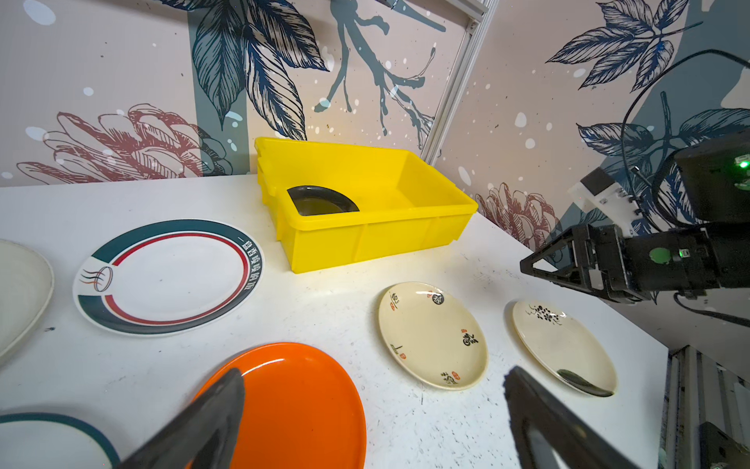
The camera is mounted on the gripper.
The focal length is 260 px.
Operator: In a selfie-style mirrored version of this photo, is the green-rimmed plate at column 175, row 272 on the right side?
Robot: yes
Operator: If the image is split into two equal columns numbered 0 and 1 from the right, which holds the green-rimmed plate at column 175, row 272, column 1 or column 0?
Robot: column 1
